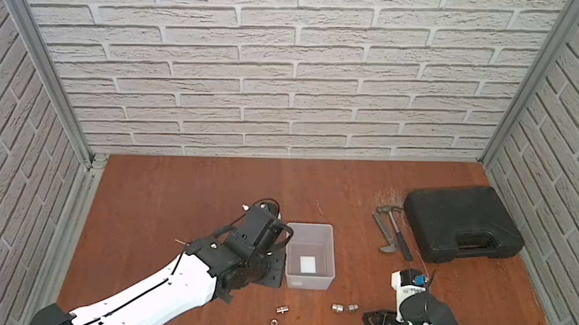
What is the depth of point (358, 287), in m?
0.975
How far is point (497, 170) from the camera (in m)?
1.223
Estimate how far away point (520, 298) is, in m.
0.957
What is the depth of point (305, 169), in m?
1.219
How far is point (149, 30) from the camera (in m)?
0.969
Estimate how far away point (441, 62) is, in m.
1.026
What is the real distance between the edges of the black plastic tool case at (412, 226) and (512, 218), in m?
0.248
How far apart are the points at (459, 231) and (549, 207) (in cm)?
22.1
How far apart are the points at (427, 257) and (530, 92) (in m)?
0.494
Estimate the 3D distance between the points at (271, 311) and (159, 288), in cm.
45.2
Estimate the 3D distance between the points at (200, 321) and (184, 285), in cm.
41.9
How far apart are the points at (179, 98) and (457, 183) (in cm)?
80.7
